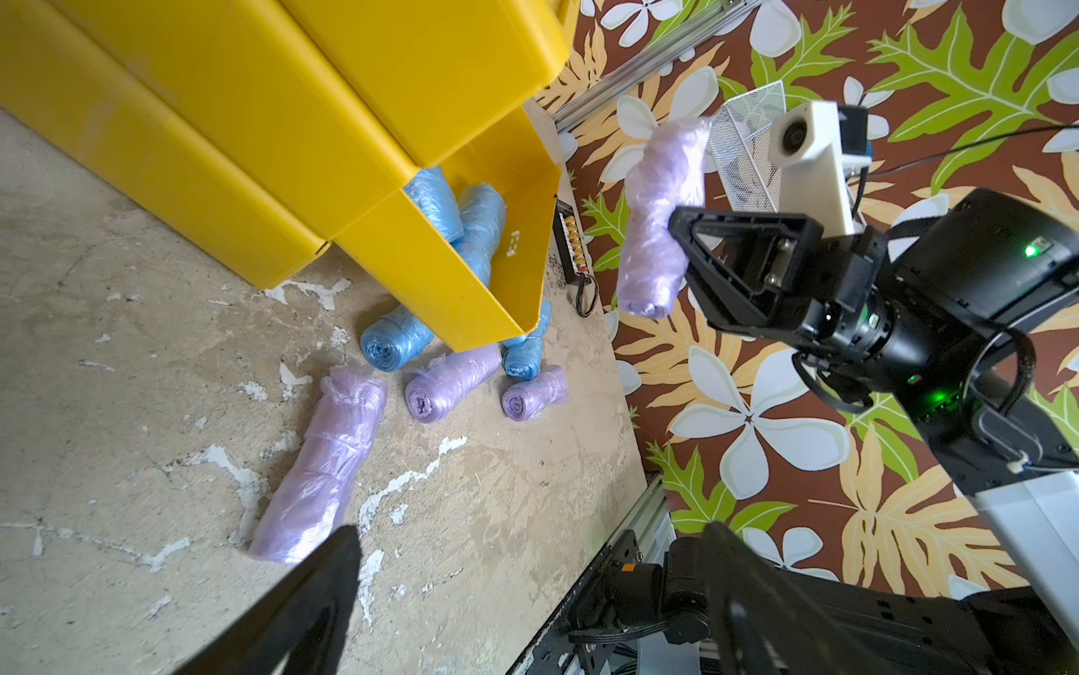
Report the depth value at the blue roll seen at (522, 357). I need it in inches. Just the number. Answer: 16.2
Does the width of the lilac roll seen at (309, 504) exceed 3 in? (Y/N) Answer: N.
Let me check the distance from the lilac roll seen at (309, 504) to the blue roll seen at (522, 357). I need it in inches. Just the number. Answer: 9.6
